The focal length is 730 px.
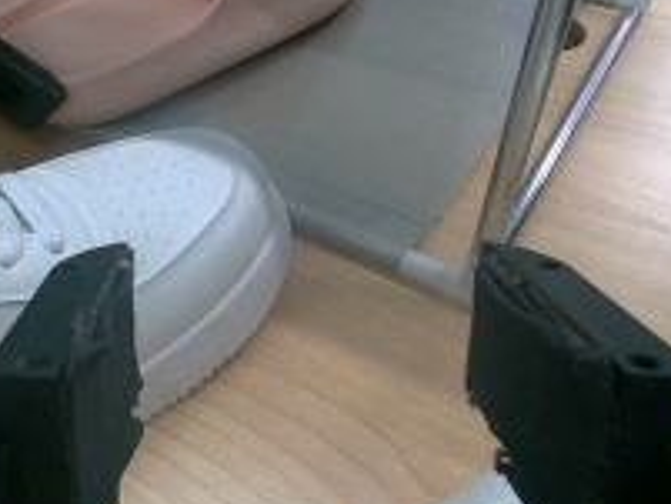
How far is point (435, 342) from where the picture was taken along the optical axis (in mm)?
277

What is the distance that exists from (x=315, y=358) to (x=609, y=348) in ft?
0.640

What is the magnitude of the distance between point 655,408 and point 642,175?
11.63 inches

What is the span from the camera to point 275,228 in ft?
0.863

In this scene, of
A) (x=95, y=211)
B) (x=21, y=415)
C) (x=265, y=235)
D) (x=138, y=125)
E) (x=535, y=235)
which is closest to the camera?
(x=21, y=415)

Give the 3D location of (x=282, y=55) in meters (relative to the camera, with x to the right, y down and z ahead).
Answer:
(-0.031, -0.109, 0.401)

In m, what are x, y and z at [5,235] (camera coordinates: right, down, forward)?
(-0.096, -0.005, 0.199)

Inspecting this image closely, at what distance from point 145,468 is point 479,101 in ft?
0.802

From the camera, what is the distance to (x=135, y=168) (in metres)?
0.248

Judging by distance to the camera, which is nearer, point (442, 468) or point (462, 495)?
point (462, 495)

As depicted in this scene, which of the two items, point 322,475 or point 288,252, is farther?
point 288,252

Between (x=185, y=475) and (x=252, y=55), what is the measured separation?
9.50 inches

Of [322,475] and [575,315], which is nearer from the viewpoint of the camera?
[575,315]

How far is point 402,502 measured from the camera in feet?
0.762

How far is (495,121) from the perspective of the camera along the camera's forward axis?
14.36 inches

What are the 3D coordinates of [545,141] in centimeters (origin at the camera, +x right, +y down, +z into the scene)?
(9.8, -5.2, 35.9)

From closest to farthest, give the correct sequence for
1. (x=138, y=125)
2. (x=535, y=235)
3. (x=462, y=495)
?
(x=462, y=495) < (x=535, y=235) < (x=138, y=125)

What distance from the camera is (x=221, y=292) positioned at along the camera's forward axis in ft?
0.793

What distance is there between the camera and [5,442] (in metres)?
0.068

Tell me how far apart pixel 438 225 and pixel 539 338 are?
230 millimetres

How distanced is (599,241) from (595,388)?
254mm

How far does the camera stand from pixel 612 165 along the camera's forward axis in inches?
13.79

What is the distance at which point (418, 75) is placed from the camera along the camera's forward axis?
0.392 meters
